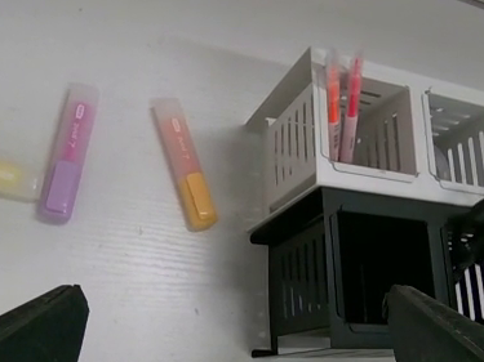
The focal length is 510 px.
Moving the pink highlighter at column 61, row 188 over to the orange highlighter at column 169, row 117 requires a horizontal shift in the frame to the right.
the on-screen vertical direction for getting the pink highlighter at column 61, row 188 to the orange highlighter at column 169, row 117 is up
